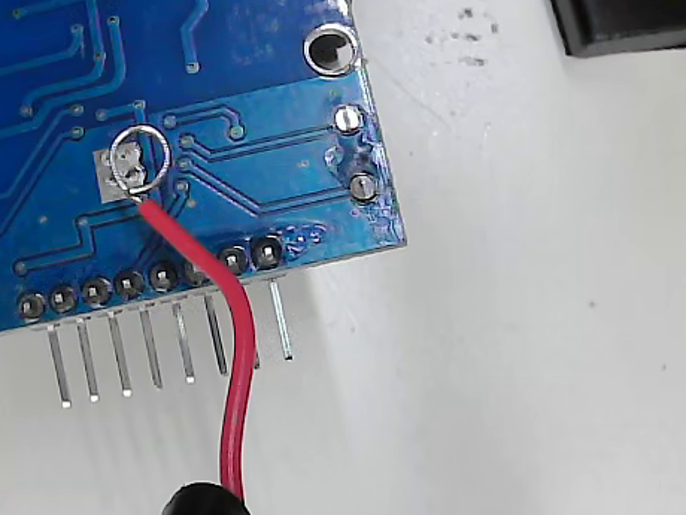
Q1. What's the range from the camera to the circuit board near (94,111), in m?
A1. 0.149 m

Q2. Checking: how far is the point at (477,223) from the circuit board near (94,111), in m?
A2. 0.110 m

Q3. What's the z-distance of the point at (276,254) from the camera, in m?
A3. 0.149 m

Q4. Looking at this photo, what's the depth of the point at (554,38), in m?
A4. 0.240 m

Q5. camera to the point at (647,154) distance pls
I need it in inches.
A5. 9.3 in

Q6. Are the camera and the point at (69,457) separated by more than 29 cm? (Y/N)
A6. N

